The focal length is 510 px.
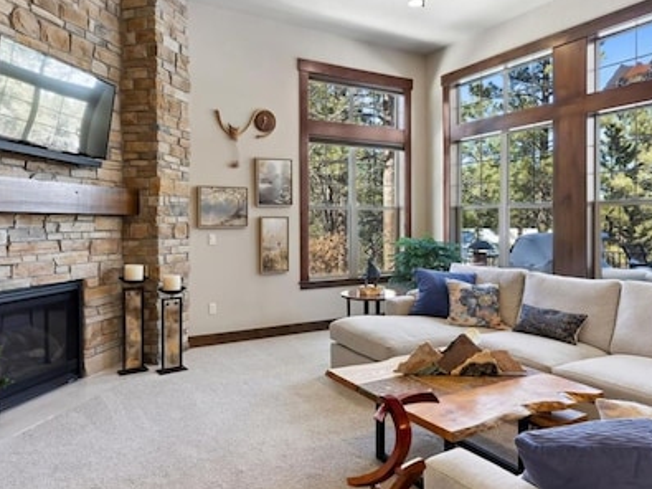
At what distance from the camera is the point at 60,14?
12.5ft

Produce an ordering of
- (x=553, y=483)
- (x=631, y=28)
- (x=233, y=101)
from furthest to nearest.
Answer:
(x=233, y=101), (x=631, y=28), (x=553, y=483)

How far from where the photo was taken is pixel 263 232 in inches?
214

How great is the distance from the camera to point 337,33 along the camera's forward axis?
5.83m

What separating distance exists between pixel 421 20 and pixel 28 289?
454 centimetres

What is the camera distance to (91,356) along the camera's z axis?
13.7ft

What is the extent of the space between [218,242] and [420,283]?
2.10 metres

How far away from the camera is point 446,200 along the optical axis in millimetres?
6350

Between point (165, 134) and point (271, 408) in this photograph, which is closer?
point (271, 408)

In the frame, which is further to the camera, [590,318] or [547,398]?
[590,318]

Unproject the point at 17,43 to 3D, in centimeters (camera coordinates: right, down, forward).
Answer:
(-197, -129, 323)

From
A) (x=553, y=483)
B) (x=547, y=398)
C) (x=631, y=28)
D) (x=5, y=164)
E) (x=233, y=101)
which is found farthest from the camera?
(x=233, y=101)

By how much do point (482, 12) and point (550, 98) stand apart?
1.14 metres

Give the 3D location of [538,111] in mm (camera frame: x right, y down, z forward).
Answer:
(2164, -1355, 5115)

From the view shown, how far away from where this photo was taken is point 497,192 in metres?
5.75

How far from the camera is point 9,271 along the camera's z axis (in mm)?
3445

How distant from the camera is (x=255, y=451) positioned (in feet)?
9.17

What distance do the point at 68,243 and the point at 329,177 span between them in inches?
119

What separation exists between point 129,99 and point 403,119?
3.41 metres

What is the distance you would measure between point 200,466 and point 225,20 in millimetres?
4265

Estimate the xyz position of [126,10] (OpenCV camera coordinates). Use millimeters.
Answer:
(-1766, -2069, 4452)

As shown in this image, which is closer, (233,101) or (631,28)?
(631,28)

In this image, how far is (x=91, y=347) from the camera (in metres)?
4.16
